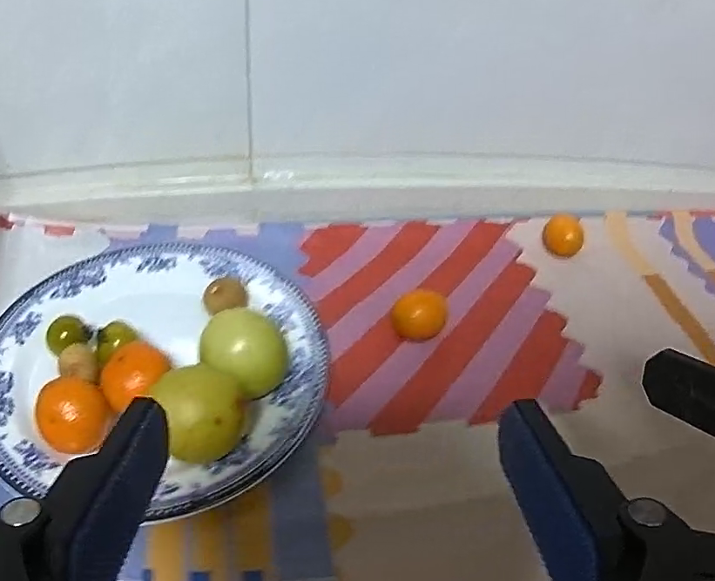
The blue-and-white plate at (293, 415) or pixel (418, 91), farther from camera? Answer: pixel (418, 91)
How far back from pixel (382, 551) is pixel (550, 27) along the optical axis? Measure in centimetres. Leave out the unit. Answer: 12.7
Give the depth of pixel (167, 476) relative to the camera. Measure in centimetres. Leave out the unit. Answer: 23.7
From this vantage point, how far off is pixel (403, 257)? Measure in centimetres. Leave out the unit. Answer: 40.3
